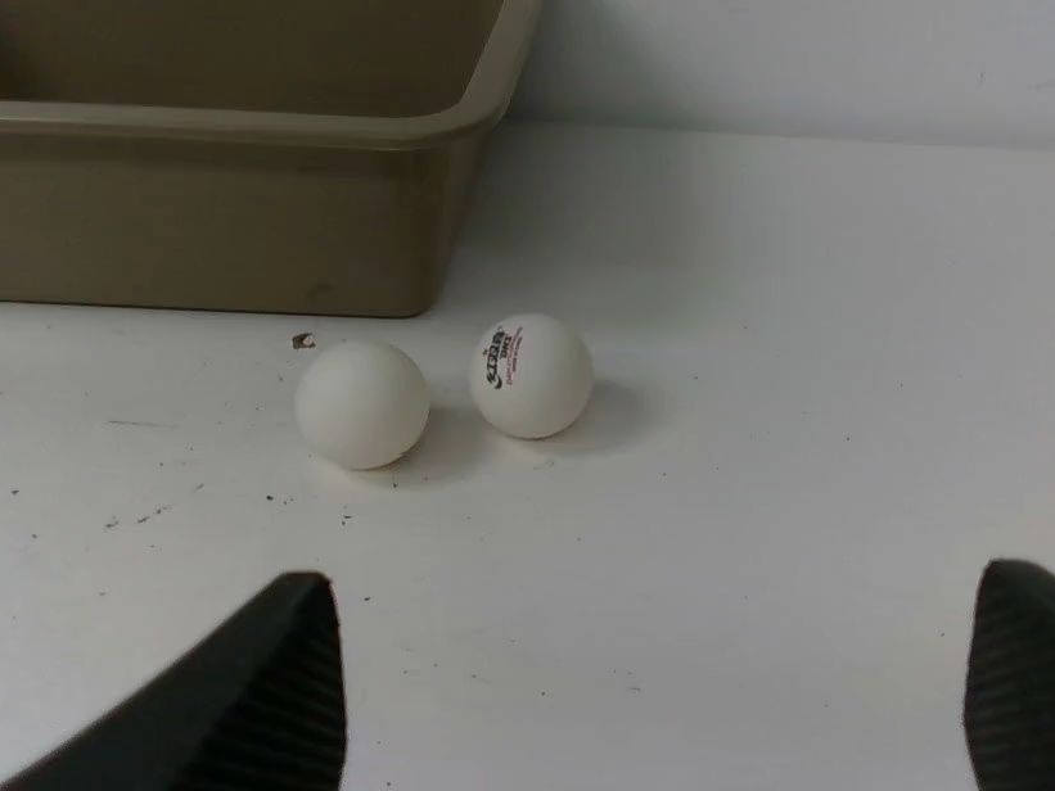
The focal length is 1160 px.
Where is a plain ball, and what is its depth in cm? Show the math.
Position in the image: (364, 391)
Edge pixels: (296, 405), (429, 405)
Span in the image = 429 − 296 = 133 px
True span ≈ 4.0 cm
Depth = focal length × true span ÷ span in the image = 1160 × 4.0 ÷ 133 = 34.9 cm
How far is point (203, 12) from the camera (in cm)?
54.4
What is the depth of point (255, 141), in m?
0.360
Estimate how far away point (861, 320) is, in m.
0.452
